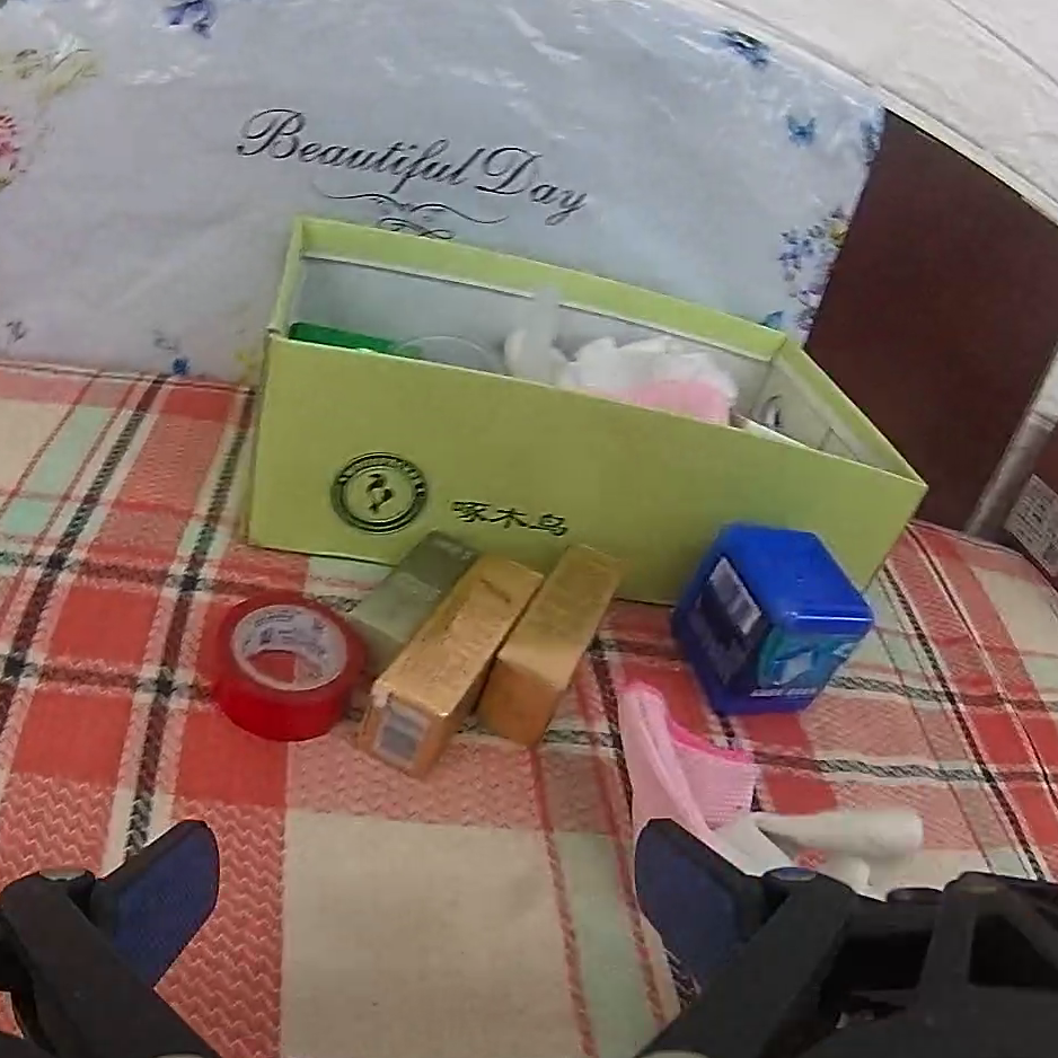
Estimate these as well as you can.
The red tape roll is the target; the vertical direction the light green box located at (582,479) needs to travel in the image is down.
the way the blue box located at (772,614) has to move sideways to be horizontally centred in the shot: left.
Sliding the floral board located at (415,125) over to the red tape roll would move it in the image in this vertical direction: down.
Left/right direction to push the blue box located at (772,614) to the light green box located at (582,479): left.
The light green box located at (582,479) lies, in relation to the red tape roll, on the right side of it in the image.
